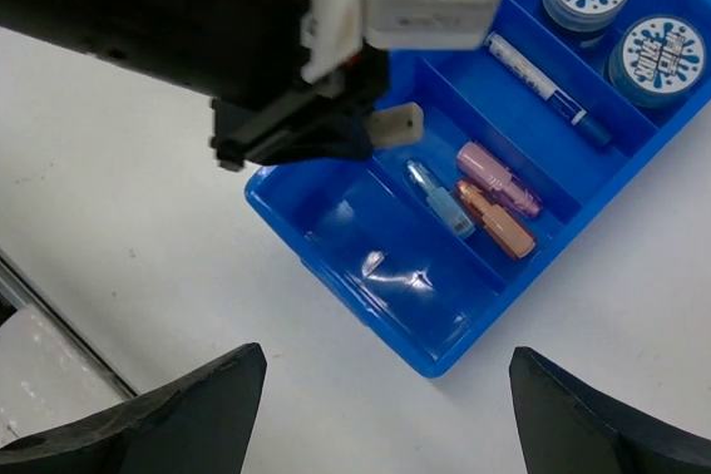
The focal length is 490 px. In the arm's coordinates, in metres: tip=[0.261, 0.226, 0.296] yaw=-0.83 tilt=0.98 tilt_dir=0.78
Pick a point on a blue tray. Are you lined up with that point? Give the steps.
Blue tray: pixel (426, 290)
Where the gripper would land if lowered vertically: (413, 352)
Offset right in the image ≈ 0.008 m
Offset up in the image ≈ 0.052 m
Image right, in the arm's axes = (cos(yaw), sin(yaw)) = (cos(-0.83), sin(-0.83)) = (0.675, -0.738)
Image up, in the arm's axes = (-sin(yaw), cos(yaw)) = (0.738, 0.675)
Move = offset right × image right + offset up × image up = 0.008 × (0.675, -0.738) + 0.052 × (0.738, 0.675) = (0.044, 0.029) m
New position = tip + move = (0.261, 0.226) + (0.044, 0.029) = (0.305, 0.255) m
Distance to move = √(0.044² + 0.029²) = 0.053 m
Lined up (within 0.02 m)? 0.053 ≥ 0.02, so no
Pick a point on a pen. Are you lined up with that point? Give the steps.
Pen: pixel (544, 87)
Where the gripper would land if lowered vertically: (413, 352)
Offset right in the image ≈ 0.110 m
Offset up in the image ≈ 0.222 m
Image right, in the arm's axes = (cos(yaw), sin(yaw)) = (cos(-0.83), sin(-0.83)) = (0.675, -0.738)
Image up, in the arm's axes = (-sin(yaw), cos(yaw)) = (0.738, 0.675)
Move = offset right × image right + offset up × image up = 0.110 × (0.675, -0.738) + 0.222 × (0.738, 0.675) = (0.238, 0.069) m
New position = tip + move = (0.261, 0.226) + (0.238, 0.069) = (0.499, 0.295) m
Distance to move = √(0.238² + 0.069²) = 0.248 m
Lined up (within 0.02 m)? 0.248 ≥ 0.02, so no
